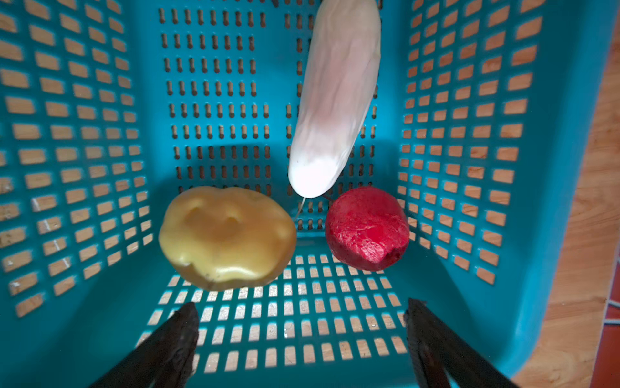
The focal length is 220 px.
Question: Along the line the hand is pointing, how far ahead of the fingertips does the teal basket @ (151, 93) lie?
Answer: approx. 11.6 cm

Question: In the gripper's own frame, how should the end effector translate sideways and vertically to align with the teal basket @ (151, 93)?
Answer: 11.2 cm to the left, then 7.3 cm up

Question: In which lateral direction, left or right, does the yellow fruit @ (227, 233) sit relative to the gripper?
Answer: left

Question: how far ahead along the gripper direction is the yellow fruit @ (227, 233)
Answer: approx. 5.0 cm

